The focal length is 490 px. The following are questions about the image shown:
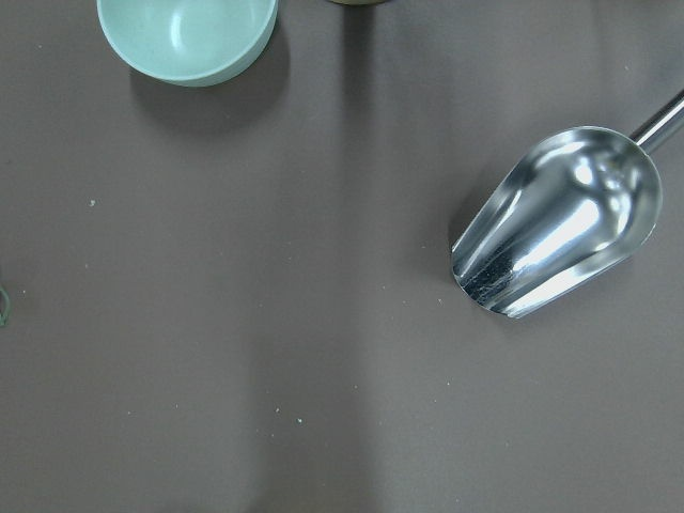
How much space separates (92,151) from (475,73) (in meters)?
0.317

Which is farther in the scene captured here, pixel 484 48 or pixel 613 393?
pixel 484 48

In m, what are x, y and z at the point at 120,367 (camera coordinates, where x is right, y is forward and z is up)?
(-0.181, 0.400, -0.091)

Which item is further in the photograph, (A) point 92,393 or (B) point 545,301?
(A) point 92,393

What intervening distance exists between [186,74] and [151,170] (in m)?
0.082

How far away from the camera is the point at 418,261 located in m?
0.378

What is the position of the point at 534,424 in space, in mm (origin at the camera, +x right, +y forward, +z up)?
(141, 362, -125)

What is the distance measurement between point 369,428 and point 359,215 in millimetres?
163

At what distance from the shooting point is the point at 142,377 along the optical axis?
0.398 m

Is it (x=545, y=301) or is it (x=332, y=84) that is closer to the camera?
(x=545, y=301)

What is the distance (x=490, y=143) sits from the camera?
378 millimetres

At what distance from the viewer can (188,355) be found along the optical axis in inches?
15.53

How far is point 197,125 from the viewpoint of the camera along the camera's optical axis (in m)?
0.404

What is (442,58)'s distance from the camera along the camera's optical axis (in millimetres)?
384

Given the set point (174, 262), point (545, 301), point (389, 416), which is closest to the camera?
point (545, 301)

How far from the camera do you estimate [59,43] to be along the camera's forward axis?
1.384 feet

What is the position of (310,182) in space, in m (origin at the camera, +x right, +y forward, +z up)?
(-0.026, 0.391, 0.058)

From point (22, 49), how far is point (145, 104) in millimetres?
126

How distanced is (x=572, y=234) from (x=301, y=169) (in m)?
0.205

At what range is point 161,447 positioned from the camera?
39.3 cm

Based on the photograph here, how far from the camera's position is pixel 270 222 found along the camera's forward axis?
0.393 m

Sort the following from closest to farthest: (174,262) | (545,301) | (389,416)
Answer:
(545,301), (389,416), (174,262)

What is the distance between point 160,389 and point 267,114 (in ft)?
0.776
